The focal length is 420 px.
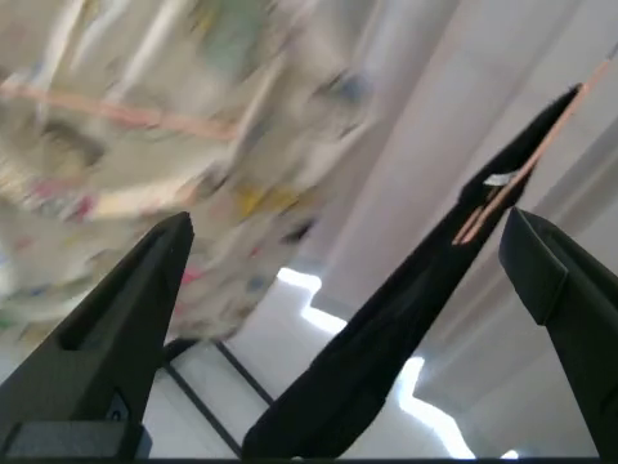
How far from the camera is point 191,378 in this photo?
3.629 feet

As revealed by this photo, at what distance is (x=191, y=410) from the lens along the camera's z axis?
1.054 metres

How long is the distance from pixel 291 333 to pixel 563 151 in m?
0.852

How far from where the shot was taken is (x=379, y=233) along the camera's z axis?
3.562 ft

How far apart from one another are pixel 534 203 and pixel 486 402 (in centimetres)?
56.7

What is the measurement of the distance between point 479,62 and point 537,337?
0.593m

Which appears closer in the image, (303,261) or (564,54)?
(564,54)

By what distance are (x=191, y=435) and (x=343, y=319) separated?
53.5 centimetres

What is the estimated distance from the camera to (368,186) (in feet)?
3.576

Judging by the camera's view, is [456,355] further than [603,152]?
Yes

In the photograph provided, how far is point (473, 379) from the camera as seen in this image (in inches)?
42.01

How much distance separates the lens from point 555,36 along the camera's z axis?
67.2 centimetres

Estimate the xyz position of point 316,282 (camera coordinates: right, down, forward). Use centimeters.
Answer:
(2.6, 16.2, 132.9)

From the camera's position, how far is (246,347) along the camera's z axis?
1.196m

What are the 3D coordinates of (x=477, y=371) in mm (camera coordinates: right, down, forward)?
(431, 357, 1049)

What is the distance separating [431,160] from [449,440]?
2.597 feet

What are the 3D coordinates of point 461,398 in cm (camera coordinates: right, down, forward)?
(41.5, 45.2, 111.4)

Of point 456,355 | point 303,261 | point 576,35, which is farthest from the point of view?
point 303,261

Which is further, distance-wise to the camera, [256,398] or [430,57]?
[256,398]

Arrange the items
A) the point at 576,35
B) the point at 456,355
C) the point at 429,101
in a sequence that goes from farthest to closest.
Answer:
the point at 456,355, the point at 429,101, the point at 576,35

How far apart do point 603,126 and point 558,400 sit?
1.992 feet

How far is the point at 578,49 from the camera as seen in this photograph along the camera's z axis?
0.657 metres

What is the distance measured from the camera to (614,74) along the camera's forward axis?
63.6 cm
